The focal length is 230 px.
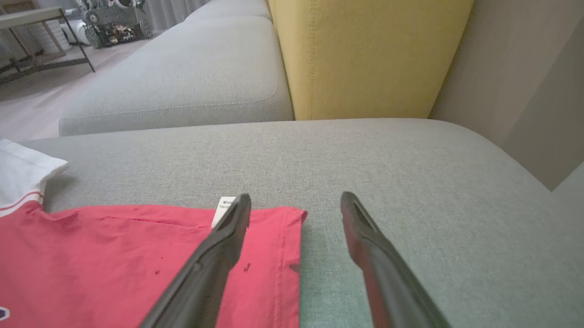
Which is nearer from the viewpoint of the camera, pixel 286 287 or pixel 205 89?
pixel 286 287

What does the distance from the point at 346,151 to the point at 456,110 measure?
326mm

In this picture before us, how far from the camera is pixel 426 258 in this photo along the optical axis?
181 mm

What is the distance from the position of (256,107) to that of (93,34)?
3092 mm

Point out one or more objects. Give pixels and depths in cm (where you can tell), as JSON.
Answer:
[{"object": "yellow pillow", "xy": [365, 55], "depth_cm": 39.7}, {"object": "white label", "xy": [223, 207]}, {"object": "metal-legged table", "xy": [30, 18]}]

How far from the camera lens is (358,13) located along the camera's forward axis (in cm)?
35.3

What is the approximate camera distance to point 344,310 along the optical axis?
0.508ft

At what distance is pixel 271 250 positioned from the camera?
0.174 meters

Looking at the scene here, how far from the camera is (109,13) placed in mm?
2323

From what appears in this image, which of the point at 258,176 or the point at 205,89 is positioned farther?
the point at 205,89

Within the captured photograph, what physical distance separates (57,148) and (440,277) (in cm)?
49.7

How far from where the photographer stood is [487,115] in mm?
389

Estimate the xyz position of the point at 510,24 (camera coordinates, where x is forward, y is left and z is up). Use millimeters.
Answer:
(326, -337, 245)

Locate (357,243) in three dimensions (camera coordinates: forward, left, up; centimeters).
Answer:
(8.4, -2.4, -2.3)

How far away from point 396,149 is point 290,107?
1.119ft

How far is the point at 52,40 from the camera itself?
2.188m

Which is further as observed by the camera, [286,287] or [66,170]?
[66,170]

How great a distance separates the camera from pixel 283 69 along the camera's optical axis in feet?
2.257
